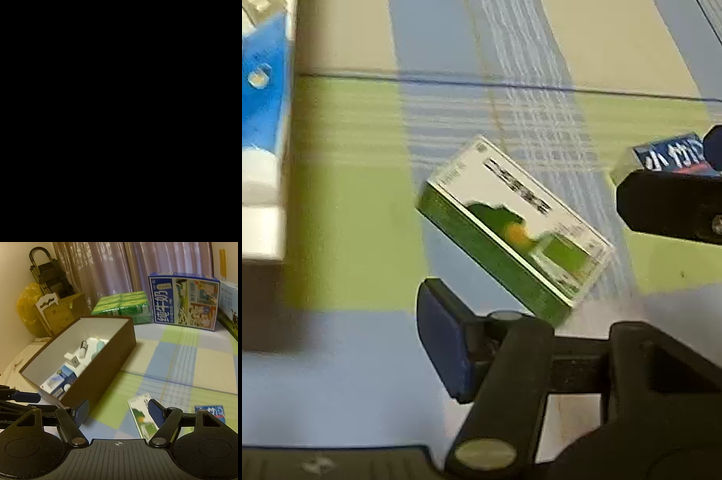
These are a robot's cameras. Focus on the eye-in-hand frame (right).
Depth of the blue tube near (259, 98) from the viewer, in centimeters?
33.0cm

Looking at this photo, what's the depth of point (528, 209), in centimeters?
34.5cm

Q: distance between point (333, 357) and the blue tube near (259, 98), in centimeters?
16.6cm

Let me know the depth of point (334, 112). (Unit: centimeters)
37.0cm

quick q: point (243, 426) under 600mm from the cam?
yes

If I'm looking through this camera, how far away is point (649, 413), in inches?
3.0in

